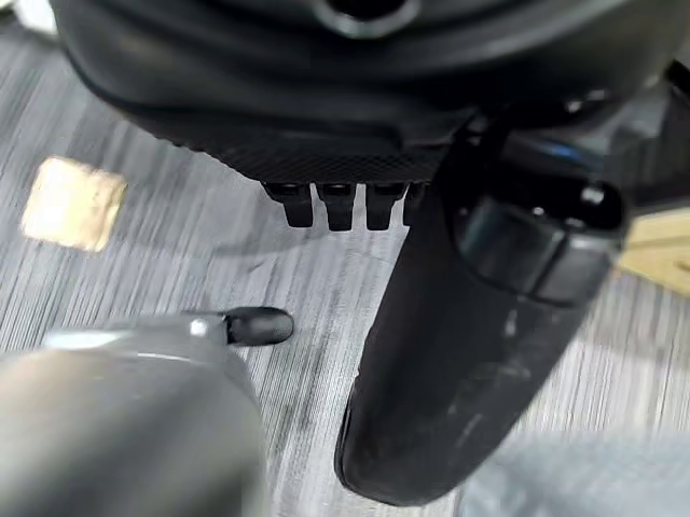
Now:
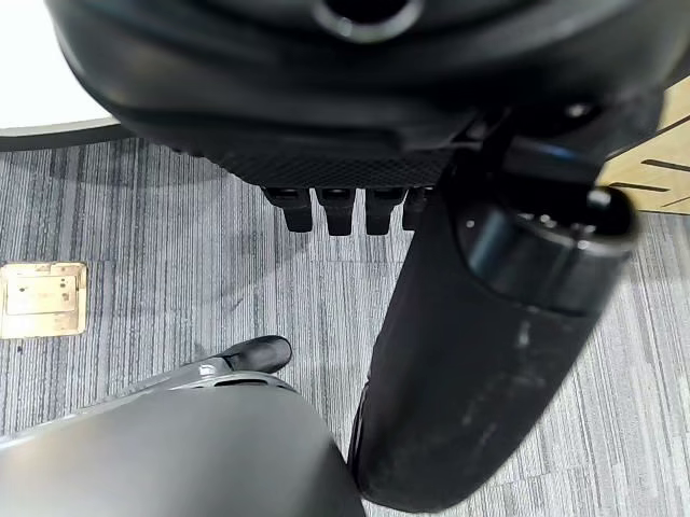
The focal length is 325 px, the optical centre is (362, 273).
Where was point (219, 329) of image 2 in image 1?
[231, 286]
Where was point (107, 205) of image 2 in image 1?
hidden
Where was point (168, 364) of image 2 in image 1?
[173, 306]
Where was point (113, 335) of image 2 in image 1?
[130, 261]
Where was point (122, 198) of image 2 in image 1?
hidden
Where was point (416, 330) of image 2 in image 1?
on the gripper
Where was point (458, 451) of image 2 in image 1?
on the gripper
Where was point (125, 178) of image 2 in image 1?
hidden
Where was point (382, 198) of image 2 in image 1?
on the gripper
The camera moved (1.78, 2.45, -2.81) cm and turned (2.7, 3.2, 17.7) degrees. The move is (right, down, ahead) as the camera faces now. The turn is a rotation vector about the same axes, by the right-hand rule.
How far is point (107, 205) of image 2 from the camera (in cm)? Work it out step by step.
In image 1: hidden, so can't triangulate
Depth ≈ 57.2 cm
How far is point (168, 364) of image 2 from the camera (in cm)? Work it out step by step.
In image 1: (173, 306)
Lens distortion: small
Without the rotation = (173, 306) rotated by (-2.7, -3.2, -17.7) degrees = (169, 384)
Parallax in y = 384 - 364 = 20 px
Pixels from centre = 384 - 273 = 111 px
Depth = (focal length × move down - pixels from centre × move ahead) / parallax = (325 × 2.45 - 111 × (-2.81)) / 20 = (796.25 - (-311.91)) / 20 = 1108.16 / 20 = 55.4 cm
